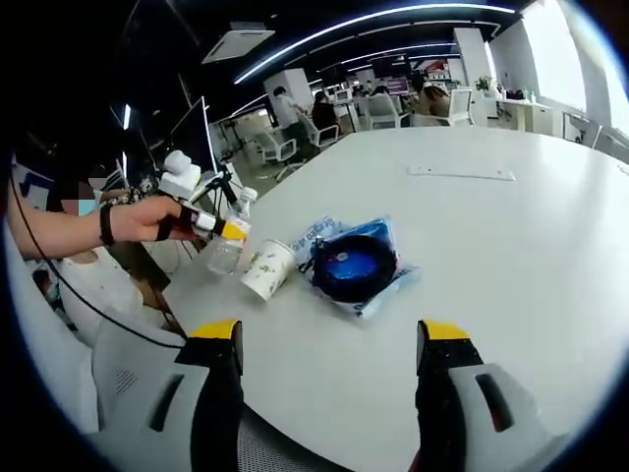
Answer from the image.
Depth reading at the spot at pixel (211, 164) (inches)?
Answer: 19.6 inches.
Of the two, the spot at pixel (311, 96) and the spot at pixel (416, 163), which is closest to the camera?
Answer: The spot at pixel (416, 163).
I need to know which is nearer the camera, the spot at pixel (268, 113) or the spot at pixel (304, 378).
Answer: The spot at pixel (304, 378).
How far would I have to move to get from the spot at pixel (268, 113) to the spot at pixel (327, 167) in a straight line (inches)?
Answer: 191.0 inches.
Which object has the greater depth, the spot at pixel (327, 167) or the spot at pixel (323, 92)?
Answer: The spot at pixel (323, 92).
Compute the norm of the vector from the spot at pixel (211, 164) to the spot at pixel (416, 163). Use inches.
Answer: 22.7 inches.
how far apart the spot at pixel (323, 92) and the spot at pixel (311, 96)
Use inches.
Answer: 90.7 inches.
